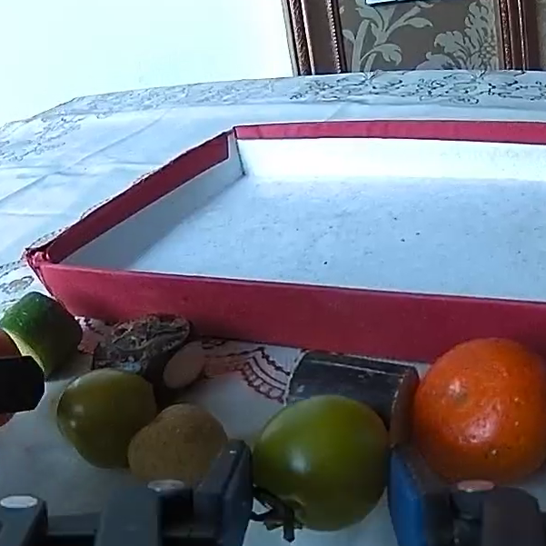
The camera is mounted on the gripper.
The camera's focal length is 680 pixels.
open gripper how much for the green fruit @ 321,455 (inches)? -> 1.1
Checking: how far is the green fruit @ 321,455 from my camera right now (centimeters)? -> 13.5
